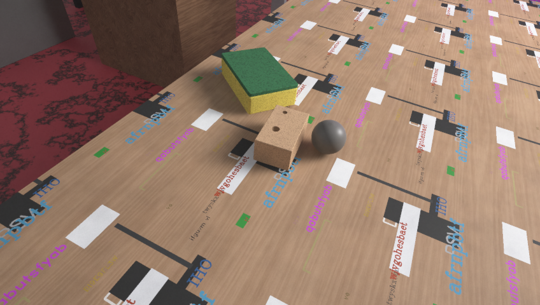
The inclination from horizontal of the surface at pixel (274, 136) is 0 deg.
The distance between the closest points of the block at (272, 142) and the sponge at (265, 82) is 2.6 centimeters.
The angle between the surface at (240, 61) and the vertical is 90 deg.
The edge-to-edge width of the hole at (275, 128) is 0.9 centimeters.
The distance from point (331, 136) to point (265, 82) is 12.2 centimeters.
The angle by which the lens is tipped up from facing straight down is 45 deg.
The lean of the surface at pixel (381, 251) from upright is 90 deg.
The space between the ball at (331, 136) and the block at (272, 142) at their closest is 1.0 centimeters.
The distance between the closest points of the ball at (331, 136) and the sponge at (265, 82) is 7.0 centimeters.
